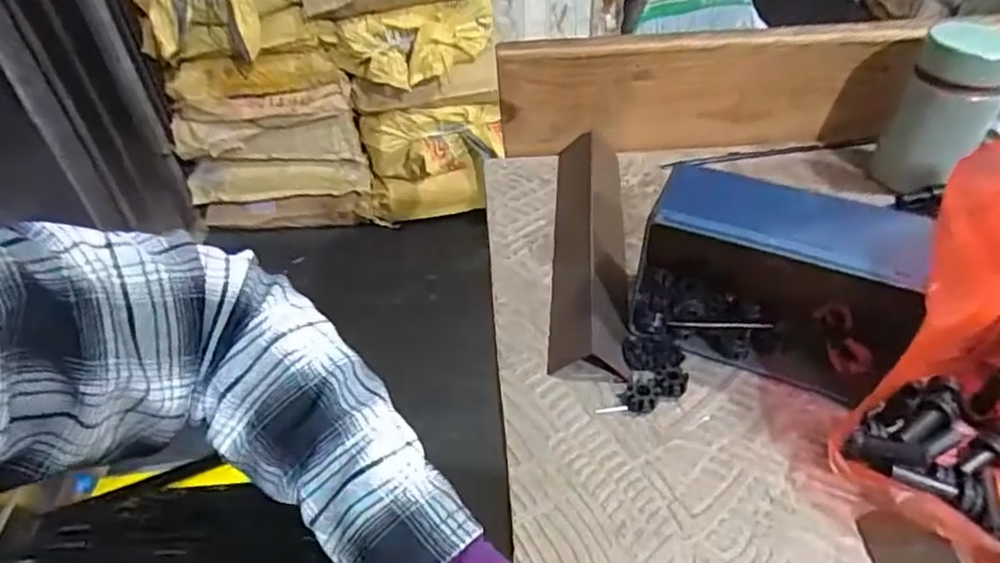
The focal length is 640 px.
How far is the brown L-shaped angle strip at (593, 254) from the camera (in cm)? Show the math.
Edge pixels: (587, 131), (587, 358)
Real size ~ 16.1 cm
Apparent size = 358 - 131 = 227 px
Depth = focal length * real size / apparent size = 640 * 16.1 / 227 = 45.4 cm
